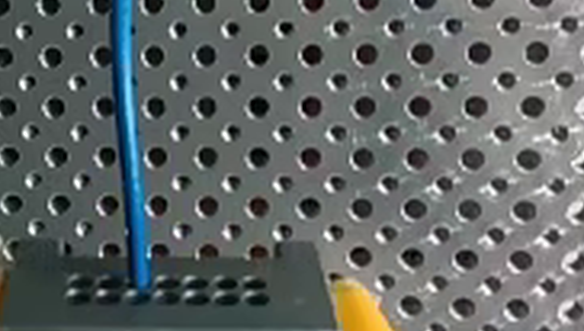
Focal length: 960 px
d(the surface at (553, 43), the surface at (405, 226)) (millimeters) = 86
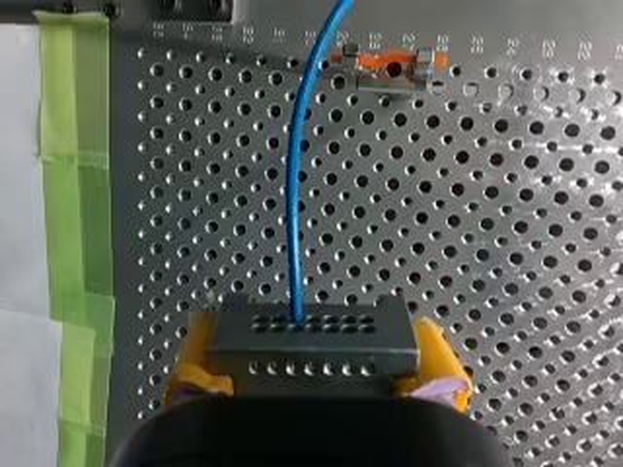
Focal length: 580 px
d(the surface at (220, 288), the surface at (557, 427)) (millimeters) = 243
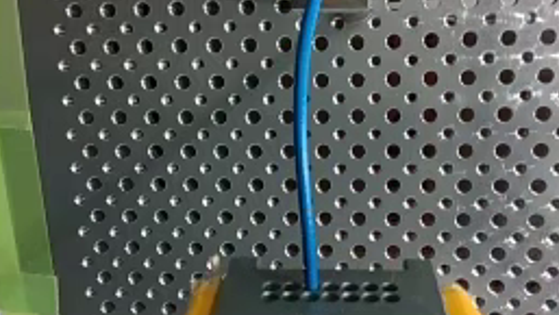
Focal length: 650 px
d(the surface at (3, 122), the surface at (122, 183)) (millimeters) = 79
